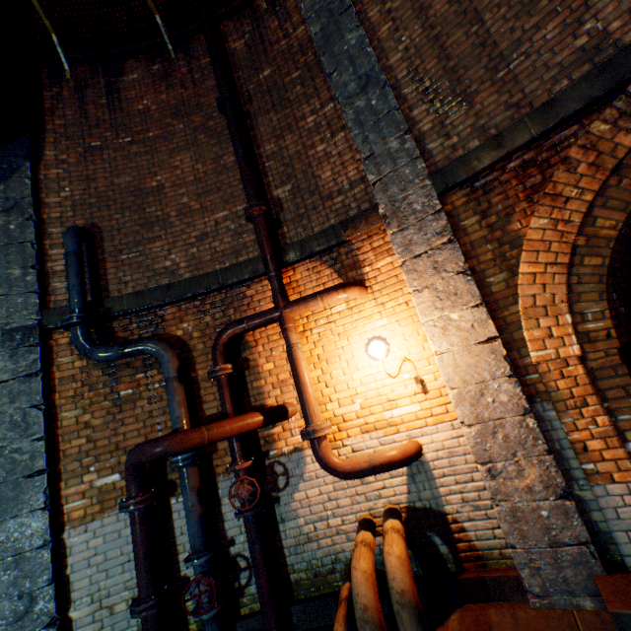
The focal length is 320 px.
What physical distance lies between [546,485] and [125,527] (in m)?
4.65

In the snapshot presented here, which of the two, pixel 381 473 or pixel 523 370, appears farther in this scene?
pixel 381 473

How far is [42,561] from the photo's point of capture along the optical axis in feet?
11.3

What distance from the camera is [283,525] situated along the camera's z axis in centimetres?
384

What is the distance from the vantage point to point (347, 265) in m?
4.26

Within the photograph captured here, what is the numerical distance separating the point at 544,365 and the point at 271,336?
3.13 metres

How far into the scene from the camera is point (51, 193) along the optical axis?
4.96 meters

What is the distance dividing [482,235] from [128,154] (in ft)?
18.5

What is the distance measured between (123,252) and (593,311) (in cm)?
594

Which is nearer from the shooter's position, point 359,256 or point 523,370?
point 523,370

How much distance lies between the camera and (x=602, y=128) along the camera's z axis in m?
2.87

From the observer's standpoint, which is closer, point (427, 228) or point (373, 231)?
point (427, 228)

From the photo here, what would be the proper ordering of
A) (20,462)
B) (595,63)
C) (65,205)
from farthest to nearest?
(65,205)
(20,462)
(595,63)

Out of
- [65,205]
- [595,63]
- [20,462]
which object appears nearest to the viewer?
[595,63]

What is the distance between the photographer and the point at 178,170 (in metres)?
5.22

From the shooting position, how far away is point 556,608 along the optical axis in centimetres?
281

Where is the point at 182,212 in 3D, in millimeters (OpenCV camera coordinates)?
(-2108, -1638, 5016)

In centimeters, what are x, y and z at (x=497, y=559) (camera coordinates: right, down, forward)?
(185, 248, 321)

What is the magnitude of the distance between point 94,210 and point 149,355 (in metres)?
2.56

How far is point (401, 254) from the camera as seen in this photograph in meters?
3.80

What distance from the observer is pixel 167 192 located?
5.12 metres

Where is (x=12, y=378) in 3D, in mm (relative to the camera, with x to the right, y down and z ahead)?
(-3763, 777, 3916)

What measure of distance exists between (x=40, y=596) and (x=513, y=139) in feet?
23.0
